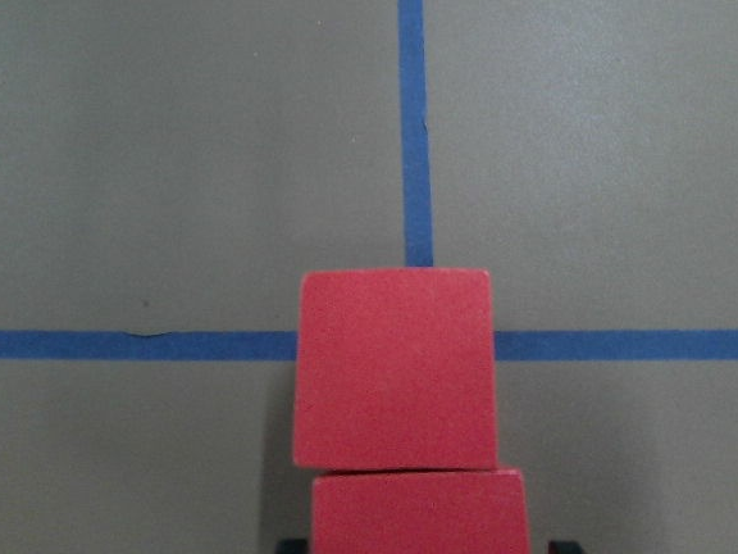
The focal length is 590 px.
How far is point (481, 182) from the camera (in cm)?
21.4
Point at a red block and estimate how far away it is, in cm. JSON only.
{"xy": [395, 352], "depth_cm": 15.3}
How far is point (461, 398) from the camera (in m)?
0.149
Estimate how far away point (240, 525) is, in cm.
18.7
